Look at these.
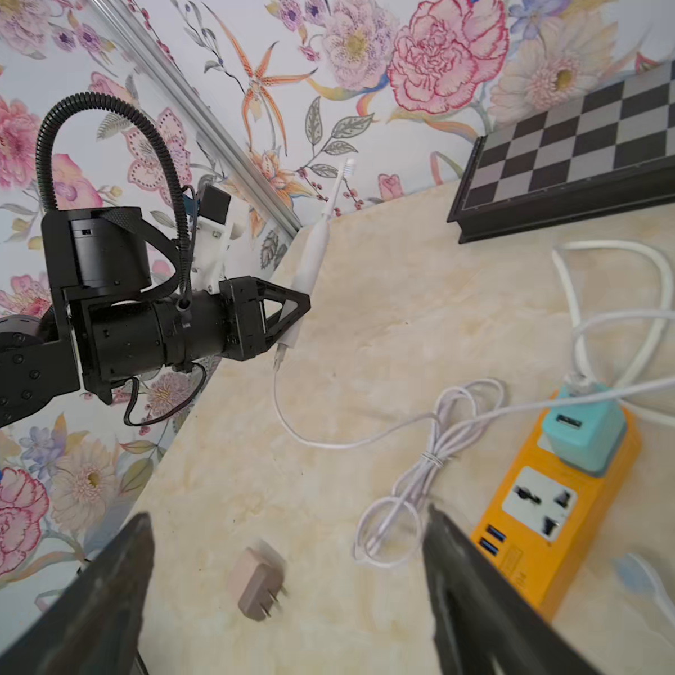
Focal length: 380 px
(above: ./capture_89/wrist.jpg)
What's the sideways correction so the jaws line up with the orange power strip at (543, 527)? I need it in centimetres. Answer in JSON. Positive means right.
{"right_cm": 16.1}
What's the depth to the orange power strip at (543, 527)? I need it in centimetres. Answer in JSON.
{"estimate_cm": 24.0}
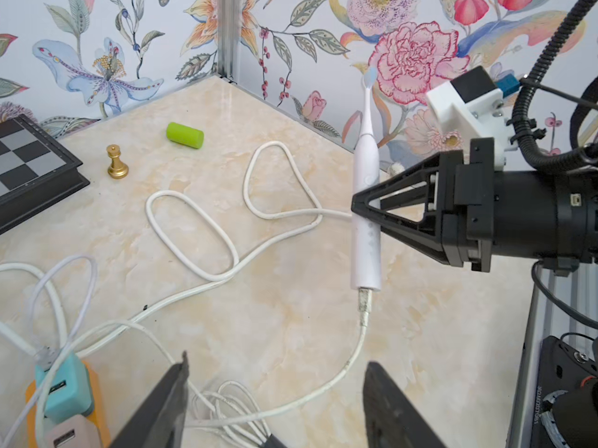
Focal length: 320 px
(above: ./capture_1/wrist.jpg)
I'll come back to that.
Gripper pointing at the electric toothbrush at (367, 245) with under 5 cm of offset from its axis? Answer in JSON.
{"estimate": false}
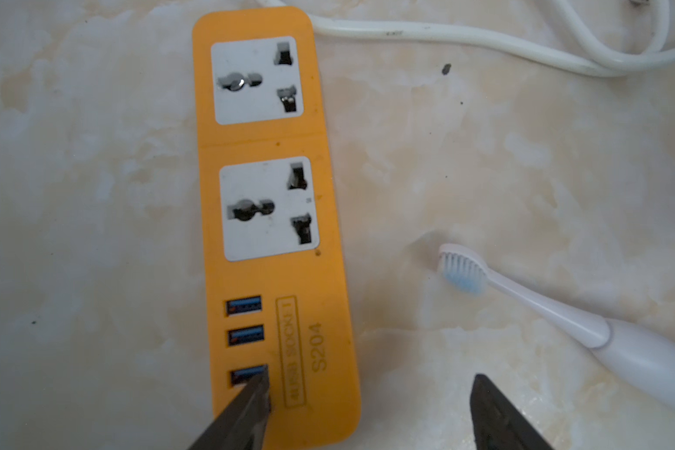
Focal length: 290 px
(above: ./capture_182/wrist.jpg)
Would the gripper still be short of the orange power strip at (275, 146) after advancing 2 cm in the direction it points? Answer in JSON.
{"estimate": true}
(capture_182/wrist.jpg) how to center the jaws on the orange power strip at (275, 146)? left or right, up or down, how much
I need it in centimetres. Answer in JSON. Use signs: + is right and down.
{"right_cm": -3.6, "down_cm": -6.4}
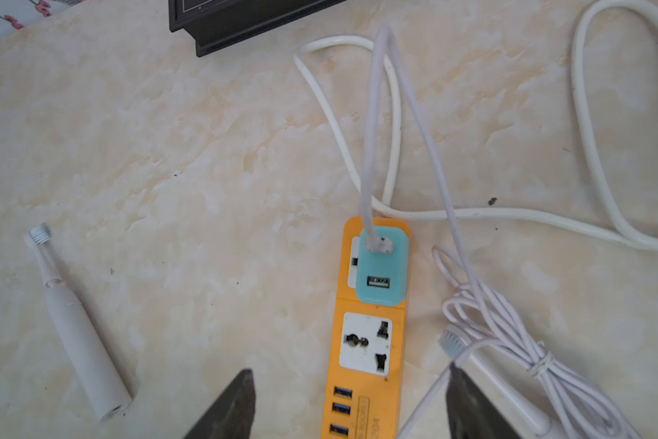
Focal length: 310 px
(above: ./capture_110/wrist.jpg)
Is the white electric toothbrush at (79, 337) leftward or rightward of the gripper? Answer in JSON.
{"estimate": "left"}
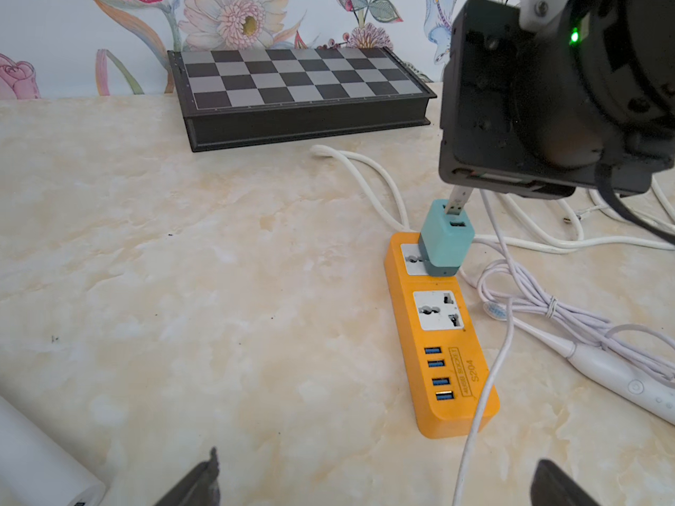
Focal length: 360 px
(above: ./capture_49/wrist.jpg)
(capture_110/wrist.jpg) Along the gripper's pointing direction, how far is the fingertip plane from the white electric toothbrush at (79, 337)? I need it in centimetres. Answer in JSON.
{"estimate_cm": 13.7}
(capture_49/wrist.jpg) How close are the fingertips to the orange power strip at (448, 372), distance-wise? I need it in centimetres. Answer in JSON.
{"estimate_cm": 15.1}
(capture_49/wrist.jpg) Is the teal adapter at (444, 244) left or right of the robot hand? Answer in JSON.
{"estimate": "right"}
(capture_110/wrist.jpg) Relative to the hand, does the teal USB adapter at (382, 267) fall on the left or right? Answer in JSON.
{"estimate": "right"}
